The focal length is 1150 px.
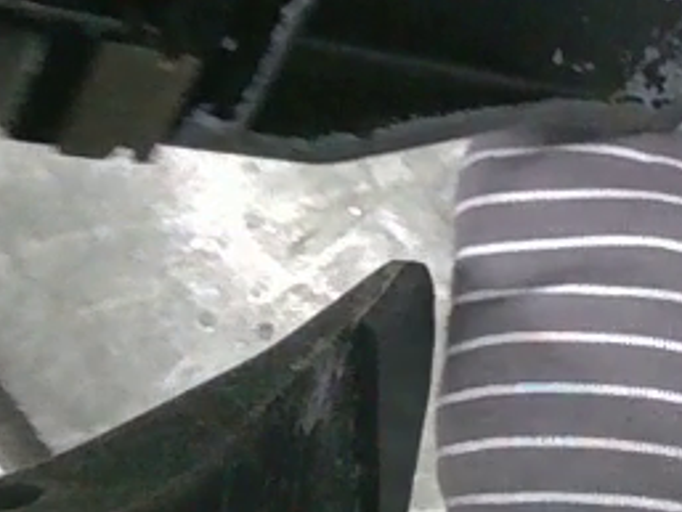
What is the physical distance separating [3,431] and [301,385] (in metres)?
0.116

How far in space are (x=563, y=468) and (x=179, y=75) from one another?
9.4cm

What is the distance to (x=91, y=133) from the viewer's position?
84 millimetres

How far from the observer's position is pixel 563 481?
0.157 meters

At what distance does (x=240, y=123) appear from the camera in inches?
3.78

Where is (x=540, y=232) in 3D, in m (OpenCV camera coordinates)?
(0.028, -0.003, 0.164)

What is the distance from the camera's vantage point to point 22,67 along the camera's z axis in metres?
0.077

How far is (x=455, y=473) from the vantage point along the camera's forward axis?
0.161m

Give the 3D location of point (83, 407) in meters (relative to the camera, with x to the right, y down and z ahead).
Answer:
(-0.040, 0.024, 0.207)

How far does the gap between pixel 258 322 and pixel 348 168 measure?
29mm

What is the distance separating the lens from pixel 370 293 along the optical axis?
14.0cm

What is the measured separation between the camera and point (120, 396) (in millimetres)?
205

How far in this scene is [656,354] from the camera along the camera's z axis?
15.7cm

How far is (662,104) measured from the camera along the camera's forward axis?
14.7cm

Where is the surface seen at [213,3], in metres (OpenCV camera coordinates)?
(-0.009, -0.018, 0.084)
